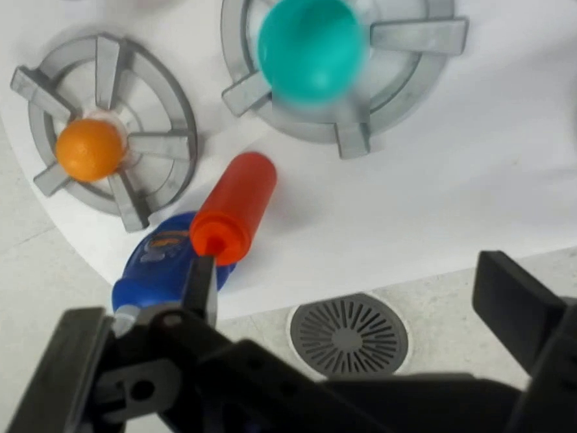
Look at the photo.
**Question:** Can you tell how far point <260, 364> is from the camera in millimetres? Answer in a sentence.
**Answer:** From the viewpoint of this photo, point <260, 364> is 92 millimeters away.

**Question:** Can you tell how far point <33, 231> is from the camera in millimetres? Answer in a sentence.
**Answer:** From the viewpoint of this photo, point <33, 231> is 1077 millimeters away.

**Question:** Can you tell how far point <482, 348> is from the camera in millimetres? Answer in a sentence.
**Answer:** From the viewpoint of this photo, point <482, 348> is 932 millimeters away.

**Question:** Can you tell how far point <453, 97> is from the camera in millimetres? Answer in a sentence.
**Answer:** From the viewpoint of this photo, point <453, 97> is 289 millimeters away.

**Question:** Can you tell how far point <218, 128> is from the camera in millimetres? Answer in a sentence.
**Answer:** From the viewpoint of this photo, point <218, 128> is 333 millimeters away.

**Question:** Can you tell how far point <524, 350> is from the camera in millimetres? Answer in a sentence.
**Answer:** From the viewpoint of this photo, point <524, 350> is 137 millimeters away.

**Question:** Please report the distance between the lens and point <217, 82>. In millimetres, please. Answer in a sentence.
**Answer:** As far as I can tell, point <217, 82> is 318 millimeters from the camera.

